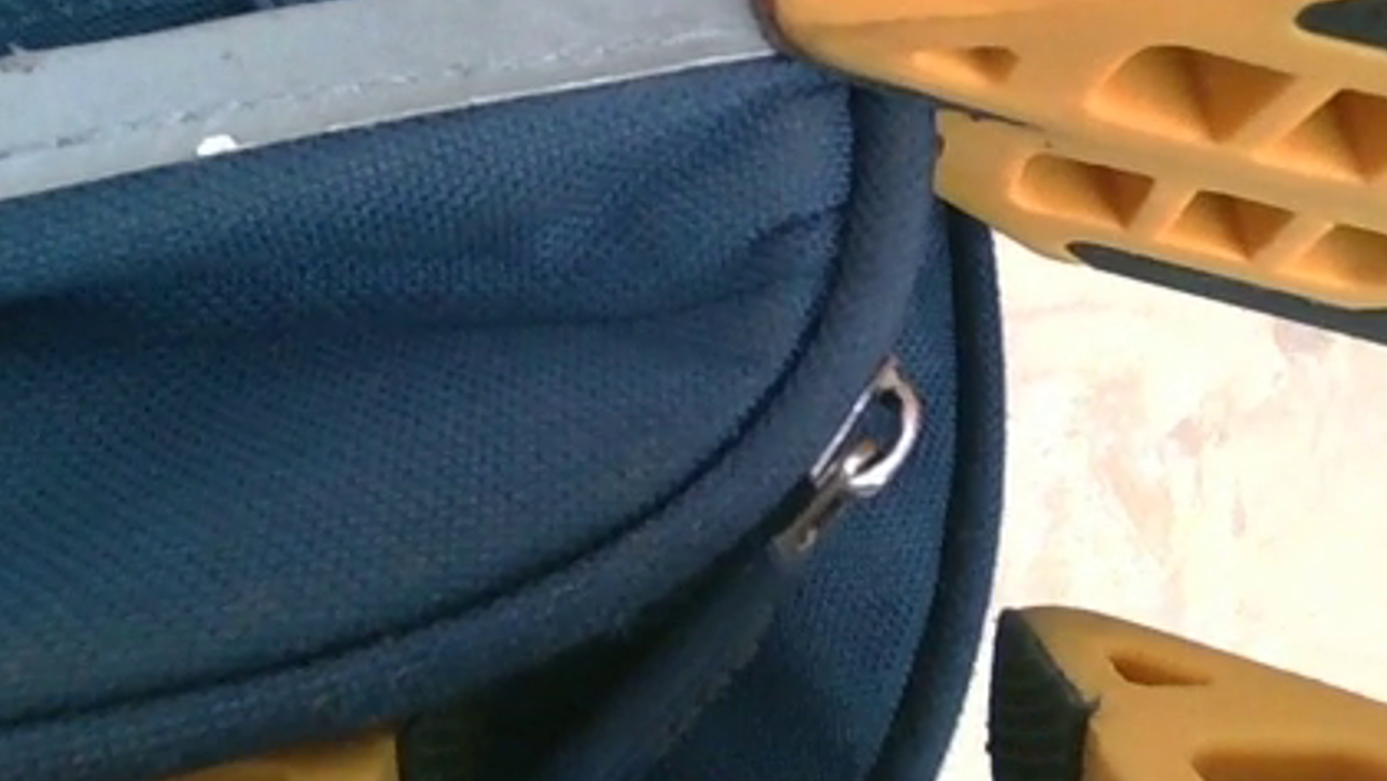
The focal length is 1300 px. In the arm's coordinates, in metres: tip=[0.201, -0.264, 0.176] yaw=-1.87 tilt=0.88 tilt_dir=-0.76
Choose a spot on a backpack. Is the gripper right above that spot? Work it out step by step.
Backpack: pixel (294, 281)
Going straight down, the gripper lands at: (706, 689)
Error right in the image ≈ -0.035 m
Error up in the image ≈ 0.026 m
Image right, in the arm's axes = (cos(yaw), sin(yaw)) = (cos(-1.87), sin(-1.87)) = (-0.295, -0.956)
Image up, in the arm's axes = (-sin(yaw), cos(yaw)) = (0.956, -0.295)
Move = error right × image right + error up × image up = -0.035 × (-0.295, -0.956) + 0.026 × (0.956, -0.295) = (0.035, 0.026) m
Target = tip + move = (0.201, -0.264) + (0.035, 0.026) = (0.236, -0.238) m
Distance to move = √(0.035² + 0.026²) = 0.044 m
Lined up (within 0.02 m)? 0.044 ≥ 0.02, so no
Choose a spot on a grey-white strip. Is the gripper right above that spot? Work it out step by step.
Grey-white strip: pixel (60, 116)
Going straight down, the gripper lands at: (706, 689)
Error right in the image ≈ -0.050 m
Error up in the image ≈ 0.035 m
Image right, in the arm's axes = (cos(yaw), sin(yaw)) = (cos(-1.87), sin(-1.87)) = (-0.295, -0.956)
Image up, in the arm's axes = (-sin(yaw), cos(yaw)) = (0.956, -0.295)
Move = error right × image right + error up × image up = -0.050 × (-0.295, -0.956) + 0.035 × (0.956, -0.295) = (0.048, 0.037) m
Target = tip + move = (0.201, -0.264) + (0.048, 0.037) = (0.249, -0.227) m
Distance to move = √(0.048² + 0.037²) = 0.061 m
Lined up (within 0.02 m)? 0.061 ≥ 0.02, so no
